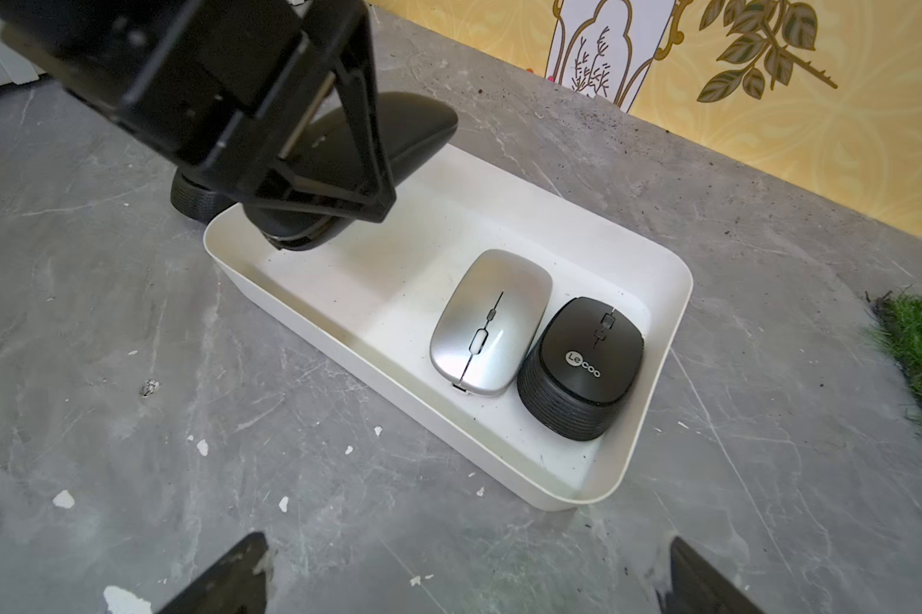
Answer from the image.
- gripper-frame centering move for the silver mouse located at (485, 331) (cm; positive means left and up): (-2.0, -2.3)
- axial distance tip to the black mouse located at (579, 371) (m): 0.124
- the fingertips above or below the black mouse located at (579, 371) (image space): below
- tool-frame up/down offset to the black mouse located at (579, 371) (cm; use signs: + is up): -3.0
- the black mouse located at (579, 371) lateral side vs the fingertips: right
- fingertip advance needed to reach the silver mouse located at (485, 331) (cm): 15.4
